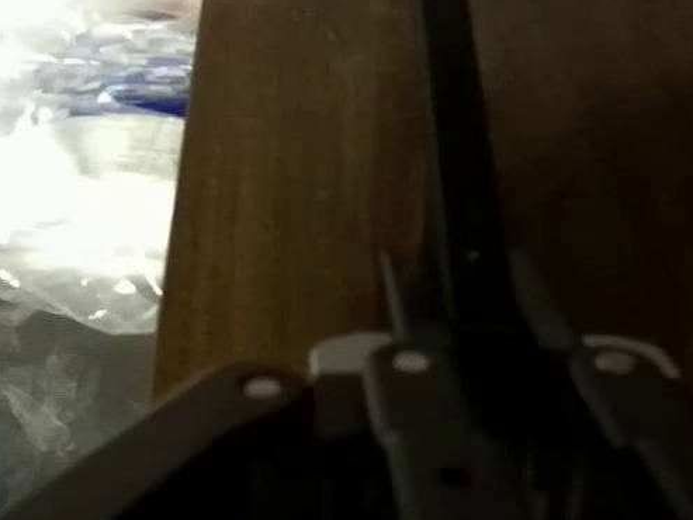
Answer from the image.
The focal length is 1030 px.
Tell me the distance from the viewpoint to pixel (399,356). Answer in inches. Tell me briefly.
About 5.2 inches.
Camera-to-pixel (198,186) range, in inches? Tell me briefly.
The camera is 7.9 inches from pixel (198,186).
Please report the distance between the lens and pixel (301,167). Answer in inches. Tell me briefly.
I'd estimate 8.1 inches.
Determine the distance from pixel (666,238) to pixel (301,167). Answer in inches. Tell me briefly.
roughly 2.8 inches
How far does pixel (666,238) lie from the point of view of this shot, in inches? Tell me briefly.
7.9 inches or so.
